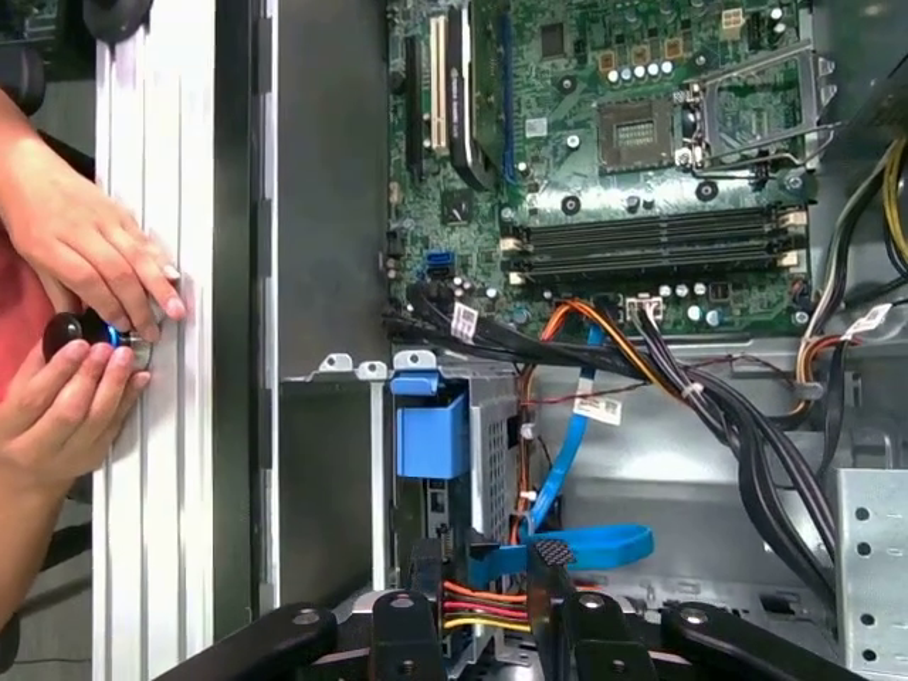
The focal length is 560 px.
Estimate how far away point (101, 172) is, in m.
0.50
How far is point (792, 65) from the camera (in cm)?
30.2
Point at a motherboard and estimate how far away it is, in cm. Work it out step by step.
Pixel: (606, 152)
Edge pixels: (391, 163), (808, 170)
Size in the image = √((808 − 391)² + (170 − 163)²) = 417 px
Real size ≈ 24.8 cm
Depth = focal length × real size / size in the image = 560 × 24.8 / 417 = 33.3 cm
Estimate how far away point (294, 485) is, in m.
0.27
